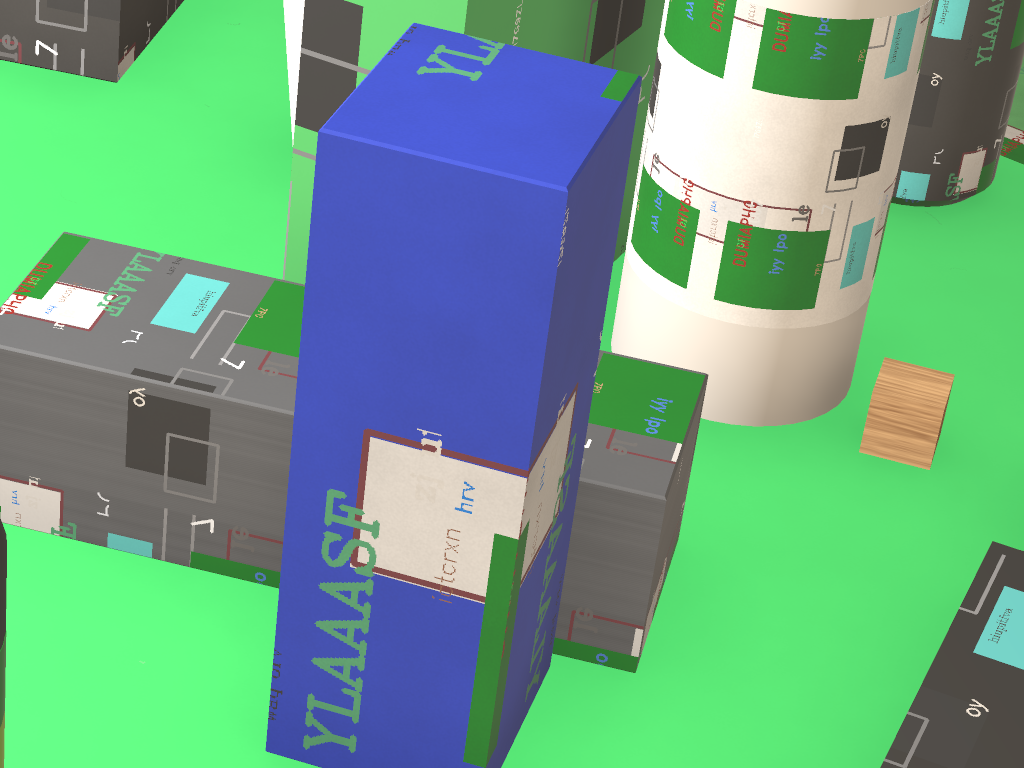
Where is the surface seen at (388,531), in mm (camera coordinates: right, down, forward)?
(-32, 39, 682)

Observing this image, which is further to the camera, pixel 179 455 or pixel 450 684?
pixel 179 455

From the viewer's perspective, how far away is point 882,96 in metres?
0.851

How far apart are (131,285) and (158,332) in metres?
0.029

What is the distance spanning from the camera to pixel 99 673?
0.753 meters

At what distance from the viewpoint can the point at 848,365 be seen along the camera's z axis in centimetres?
92.0

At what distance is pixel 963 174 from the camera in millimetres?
1056

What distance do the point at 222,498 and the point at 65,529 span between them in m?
0.055

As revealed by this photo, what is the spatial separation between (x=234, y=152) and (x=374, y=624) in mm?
380

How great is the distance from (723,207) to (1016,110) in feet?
6.783

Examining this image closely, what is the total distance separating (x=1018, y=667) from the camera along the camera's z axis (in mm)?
772

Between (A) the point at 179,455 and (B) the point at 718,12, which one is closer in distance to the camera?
(A) the point at 179,455

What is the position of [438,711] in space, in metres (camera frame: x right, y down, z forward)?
(-0.020, 0.089, 0.706)

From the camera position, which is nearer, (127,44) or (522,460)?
(522,460)

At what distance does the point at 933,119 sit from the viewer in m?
1.038

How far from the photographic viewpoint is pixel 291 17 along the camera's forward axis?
3.285 feet

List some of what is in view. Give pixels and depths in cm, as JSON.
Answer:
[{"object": "box", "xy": [443, 398], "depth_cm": 65.6}]

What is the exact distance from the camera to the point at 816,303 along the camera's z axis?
886mm
